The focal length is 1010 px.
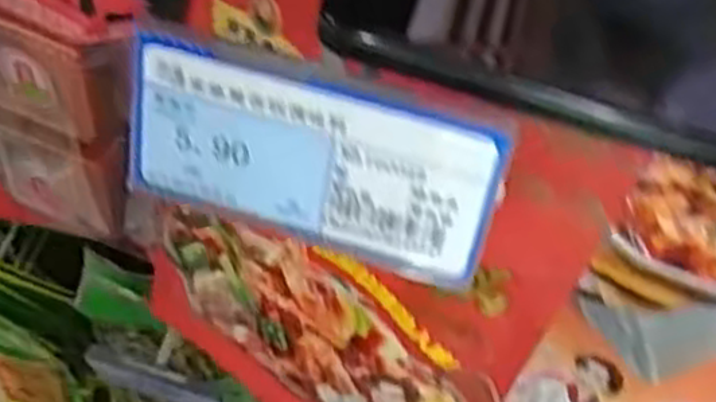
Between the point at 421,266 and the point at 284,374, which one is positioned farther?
the point at 284,374

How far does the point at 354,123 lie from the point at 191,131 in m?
0.038

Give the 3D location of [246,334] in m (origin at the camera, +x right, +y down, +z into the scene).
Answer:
(-0.047, 0.056, 0.424)

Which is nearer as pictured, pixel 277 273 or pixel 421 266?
pixel 421 266

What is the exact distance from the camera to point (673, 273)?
319mm

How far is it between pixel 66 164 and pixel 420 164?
27.6 cm

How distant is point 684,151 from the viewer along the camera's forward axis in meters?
0.210

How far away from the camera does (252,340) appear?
0.423m

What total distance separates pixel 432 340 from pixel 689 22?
0.535 feet

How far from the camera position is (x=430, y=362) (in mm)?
359

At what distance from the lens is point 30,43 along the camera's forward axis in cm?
38.2

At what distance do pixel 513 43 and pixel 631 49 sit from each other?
0.028 m

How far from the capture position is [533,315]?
32.4 centimetres

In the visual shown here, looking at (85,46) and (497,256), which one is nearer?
(497,256)

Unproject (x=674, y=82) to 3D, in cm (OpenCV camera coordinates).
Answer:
(6.6, -2.5, 21.1)

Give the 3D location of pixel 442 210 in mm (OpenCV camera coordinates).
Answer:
(17, 2, 210)

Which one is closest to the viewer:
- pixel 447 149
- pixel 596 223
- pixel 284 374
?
pixel 447 149

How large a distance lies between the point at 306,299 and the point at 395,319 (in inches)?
1.63

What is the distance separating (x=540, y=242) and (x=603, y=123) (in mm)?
97

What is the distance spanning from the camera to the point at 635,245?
1.031ft

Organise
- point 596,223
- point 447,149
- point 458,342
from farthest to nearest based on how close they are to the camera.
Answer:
point 458,342
point 596,223
point 447,149

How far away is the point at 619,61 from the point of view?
216 mm

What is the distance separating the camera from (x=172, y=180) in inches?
8.96
